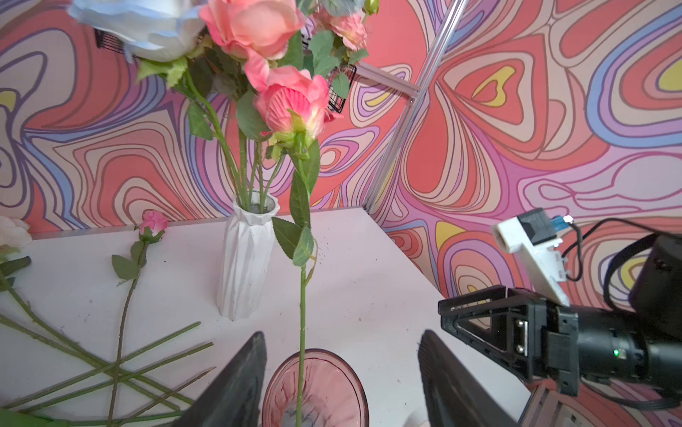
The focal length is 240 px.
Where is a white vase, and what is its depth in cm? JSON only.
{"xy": [249, 232], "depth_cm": 36.4}
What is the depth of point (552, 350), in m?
0.20
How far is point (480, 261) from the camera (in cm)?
70.0
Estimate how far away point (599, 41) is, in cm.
49.3
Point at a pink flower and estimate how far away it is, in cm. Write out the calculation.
Location: (249, 25)
Edges: (208, 29), (298, 29)
Apparent size = 298 - 208 = 90 px
Physical size ≈ 6.7 cm
Depth = focal length · physical size / apparent size = 240 · 6.7 / 90 = 17.9 cm
